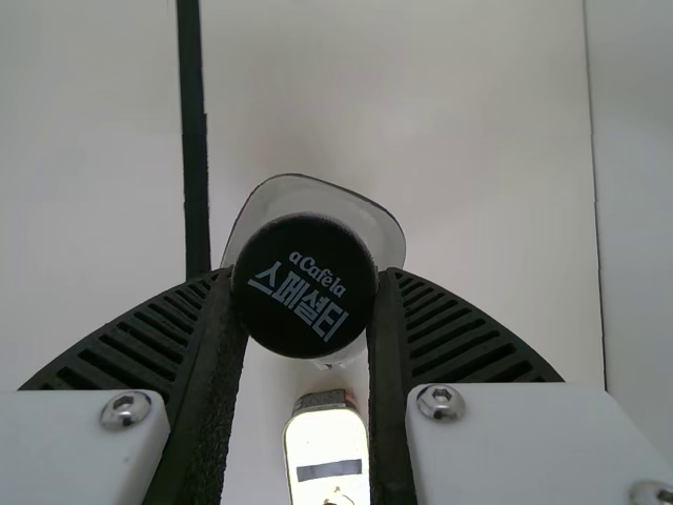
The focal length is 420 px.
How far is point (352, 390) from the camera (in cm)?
31.4
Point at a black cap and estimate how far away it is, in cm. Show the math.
Position in the image: (305, 281)
Opposite edges: (232, 285), (376, 285)
Apparent span = 376 - 232 = 144 px
Real span ≈ 3.7 cm
Depth = focal length * real span / apparent span = 420 * 3.7 / 144 = 10.8 cm
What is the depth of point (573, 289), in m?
0.32
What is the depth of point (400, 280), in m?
0.11
